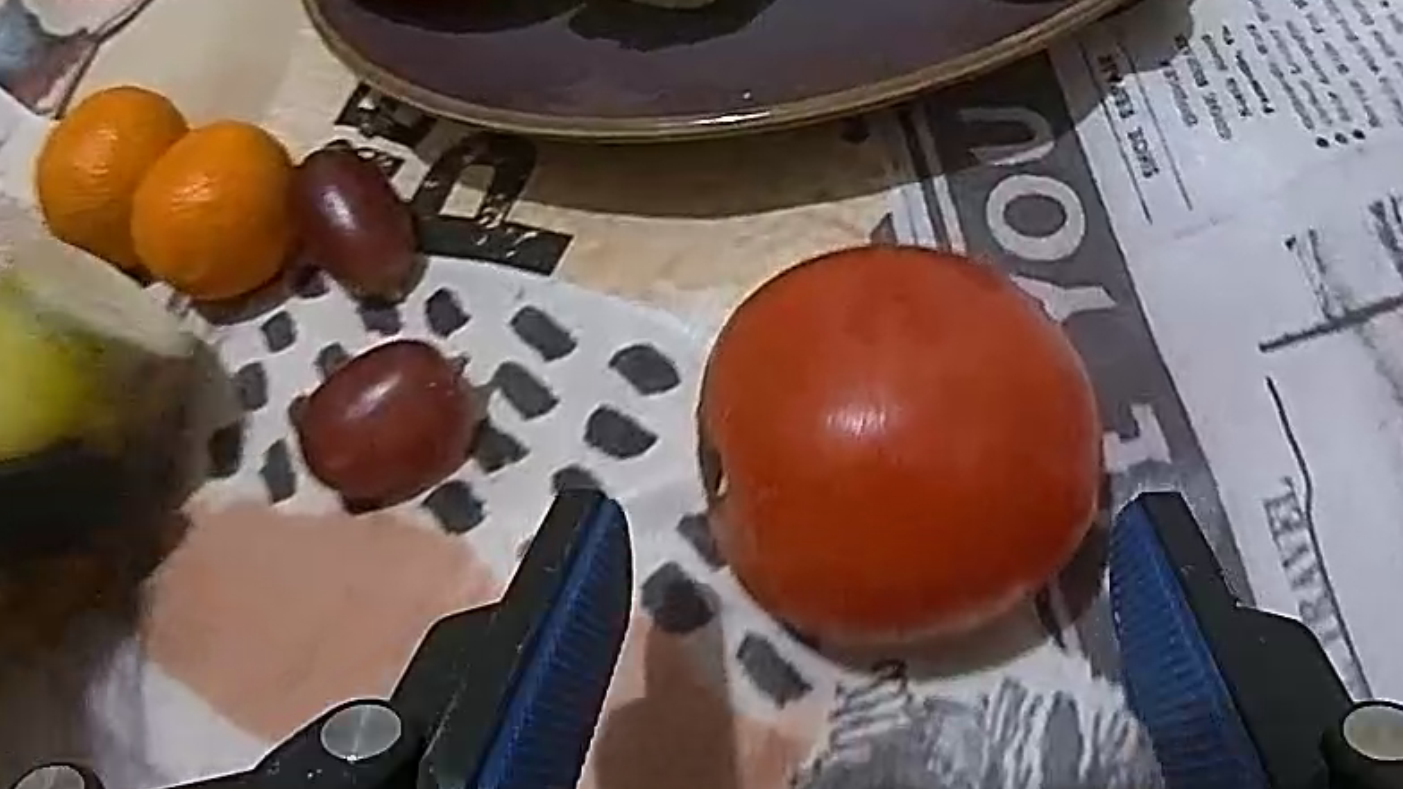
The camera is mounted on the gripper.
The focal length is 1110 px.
Q: Nearer to camera: the dark round plate @ (x=850, y=6), or the red tomato @ (x=899, y=442)?
A: The red tomato.
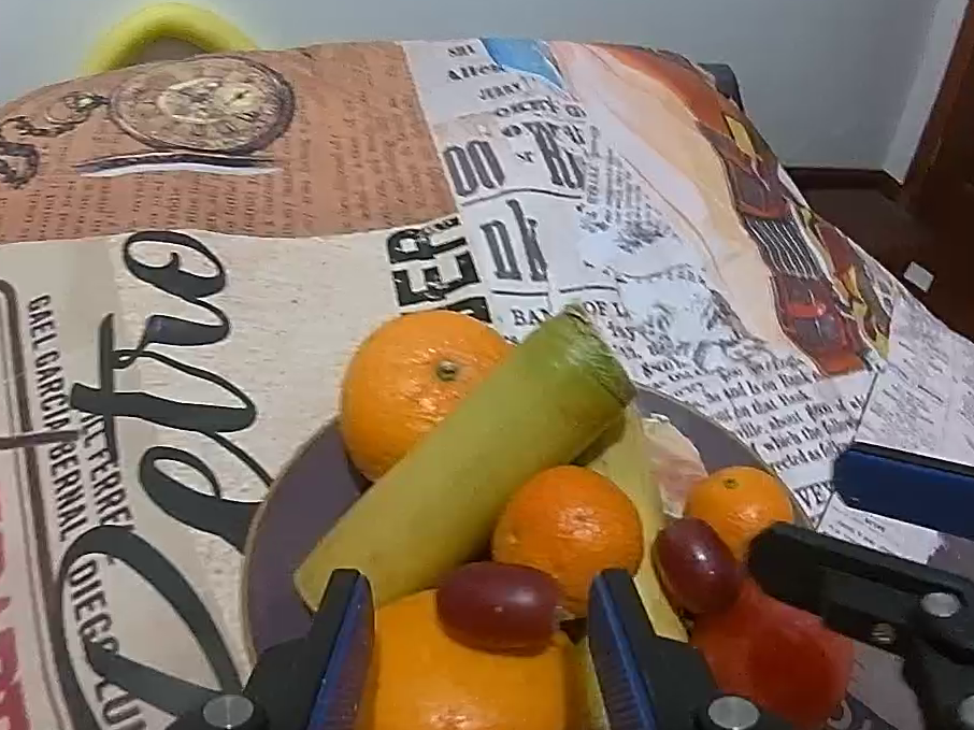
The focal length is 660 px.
Q: Nearer to camera: the printed newspaper-style cloth @ (x=120, y=310), or the red tomato @ (x=765, y=649)?
A: The red tomato.
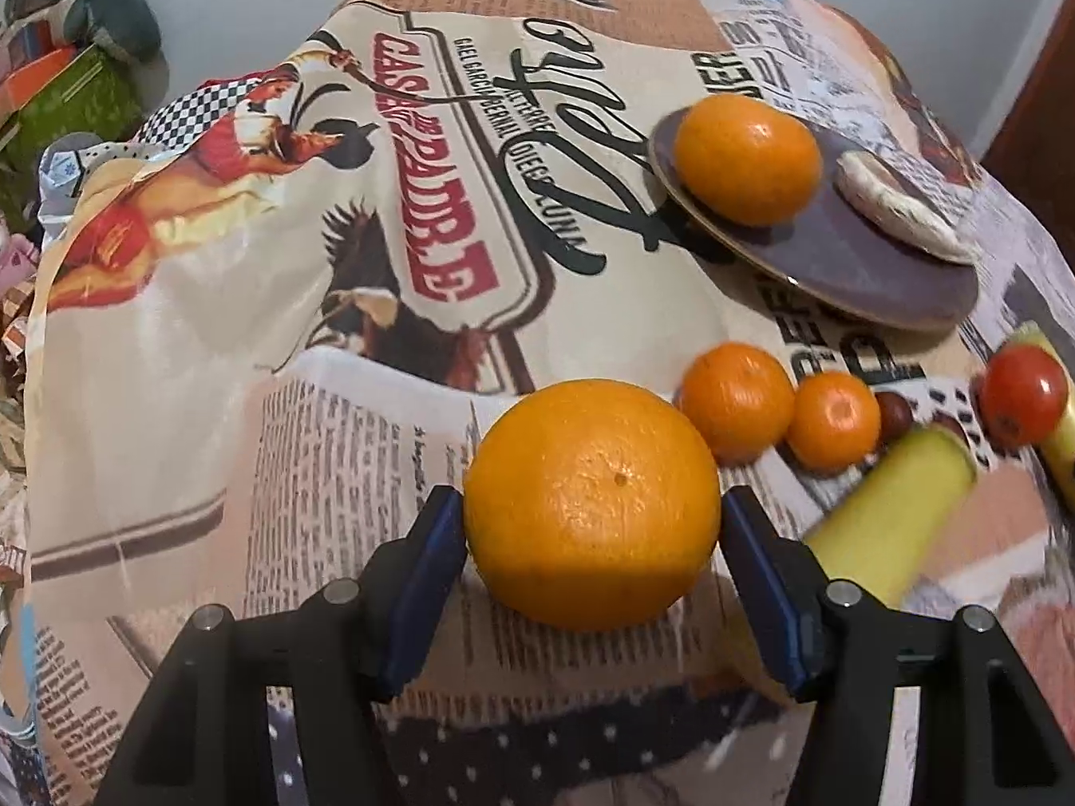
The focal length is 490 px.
Q: Nearer to camera: the dark round plate @ (x=831, y=253), or the large orange @ (x=591, y=487)?
A: The large orange.
